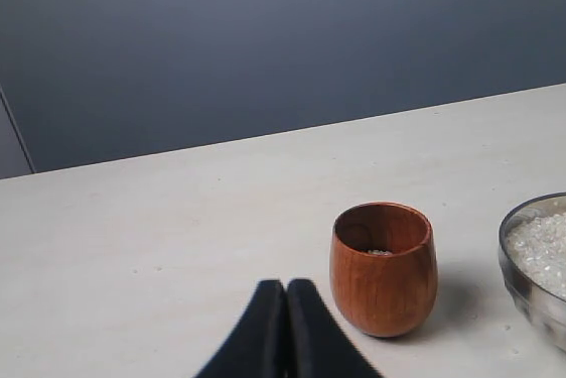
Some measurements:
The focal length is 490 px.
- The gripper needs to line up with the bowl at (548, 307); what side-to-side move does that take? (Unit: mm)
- 155 millimetres right.
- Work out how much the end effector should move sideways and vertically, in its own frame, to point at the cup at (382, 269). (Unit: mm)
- 64 millimetres right and 90 millimetres down.
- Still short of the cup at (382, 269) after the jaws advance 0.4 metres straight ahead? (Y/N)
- N.
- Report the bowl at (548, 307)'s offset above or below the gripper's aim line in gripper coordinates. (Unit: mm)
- 98 millimetres down.
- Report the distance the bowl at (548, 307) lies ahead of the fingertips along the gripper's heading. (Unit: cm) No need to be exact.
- 15 centimetres.
